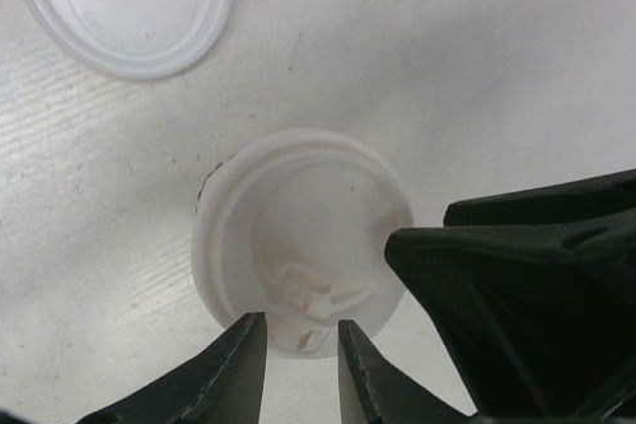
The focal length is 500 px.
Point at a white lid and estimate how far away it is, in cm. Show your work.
Location: (139, 18)
Edges: (37, 18), (225, 18)
Span in the image = 225 - 37 = 188 px
Actual span ≈ 8.3 cm
Depth = focal length × actual span / span in the image = 500 × 8.3 / 188 = 22.1 cm
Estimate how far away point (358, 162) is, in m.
0.178
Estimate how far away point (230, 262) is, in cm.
17.0
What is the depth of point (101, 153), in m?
0.256
